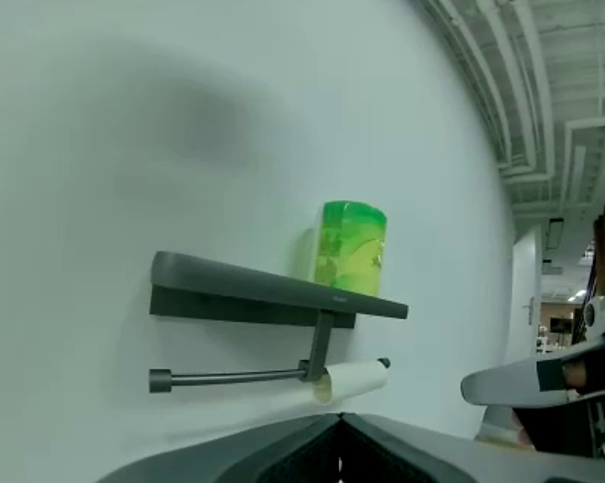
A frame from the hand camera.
In camera coordinates, the spot at 383,403 has a depth of 36 centimeters.
The distance of the spot at 303,123 from the metal holder bar located at 228,377 is about 33 centimeters.
Looking through the camera, the metal holder bar located at 228,377 is about 15 centimeters away.
Of the spot at 441,403 and the spot at 513,117, the camera is closer to the spot at 441,403.
